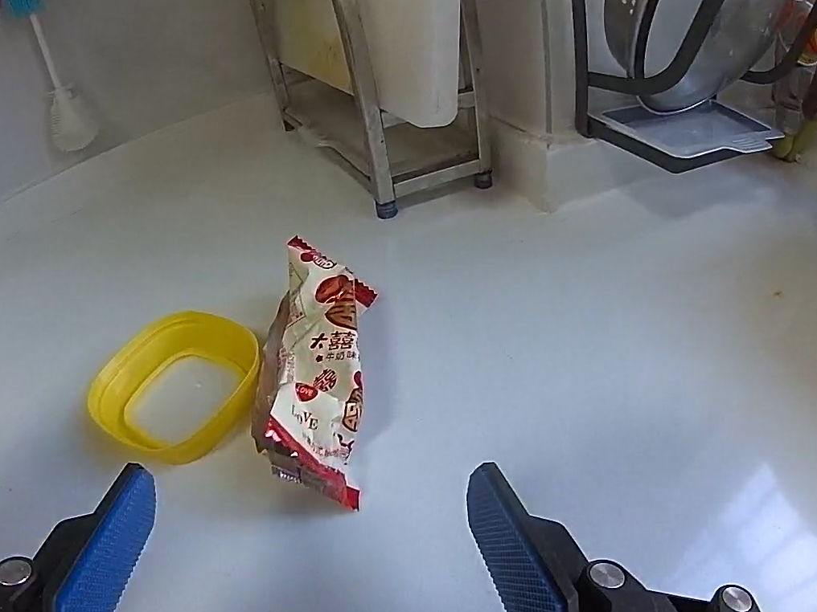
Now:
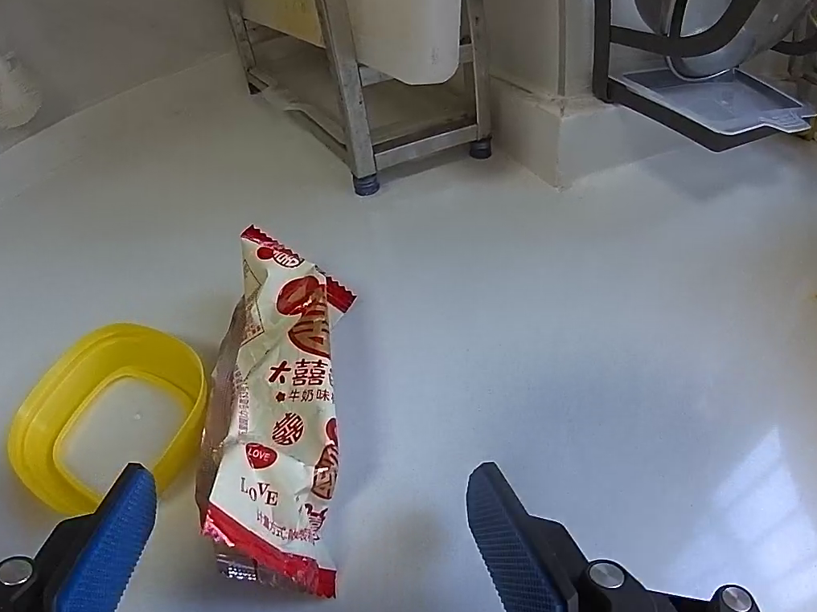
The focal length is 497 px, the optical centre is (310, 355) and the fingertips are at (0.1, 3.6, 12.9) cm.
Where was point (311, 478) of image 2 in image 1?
[342, 410]
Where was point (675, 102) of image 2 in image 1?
[644, 134]
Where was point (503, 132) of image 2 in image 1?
[502, 165]
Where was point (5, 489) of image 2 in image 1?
[77, 443]
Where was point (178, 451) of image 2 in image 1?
[233, 408]
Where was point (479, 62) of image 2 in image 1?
[480, 106]
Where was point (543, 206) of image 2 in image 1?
[535, 227]
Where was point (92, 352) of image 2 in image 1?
[162, 334]
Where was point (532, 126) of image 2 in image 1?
[526, 160]
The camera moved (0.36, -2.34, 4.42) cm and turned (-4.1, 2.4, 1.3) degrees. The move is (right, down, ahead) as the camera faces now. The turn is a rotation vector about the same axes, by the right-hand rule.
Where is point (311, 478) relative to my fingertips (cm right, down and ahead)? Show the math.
In image 1: (342, 410)
Lens distortion: small
Without the rotation = (342, 410) rotated by (4.1, -2.4, -1.3) degrees = (322, 374)
Disparity in y = 374 - 478 = -104 px
Pixels from centre = 374 - 355 = 19 px
Depth = (focal length · move down - pixels from centre · move ahead) / disparity = (497 · (-2.34) - 19 · 4.42) / (-104) = (-1162.98 - 83.98) / (-104) = -1246.96 / (-104) = 12.0 cm
Right of the camera = (x - centre x) · depth / focal length = (311 - 310) · 12.0 / 497 = 0.0 cm
Down from the camera = (y - centre y) · depth / focal length = (478 - 355) · 12.0 / 497 = 3.0 cm
From the fingertips = (right, down, depth) - fingertips = (0.0, 3.0, 12.0) - (0.1, 3.6, 12.9) = (-0.1, -0.6, -0.9) cm
Would closing now pinch that exact spot? yes
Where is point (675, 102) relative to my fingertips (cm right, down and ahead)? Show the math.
In image 1: (644, 134)
Lens distortion: too large to triangulate
Estimated depth ≈ 15.5 cm
Right of the camera ≈ 16.4 cm
Down from the camera ≈ -11.4 cm
From the fingertips = (right, down, depth) - fingertips = (16.4, -11.4, 15.5) - (0.1, 3.6, 12.9) = (16.3, -15.0, 2.6) cm
Would closing now pinch that exact spot? no
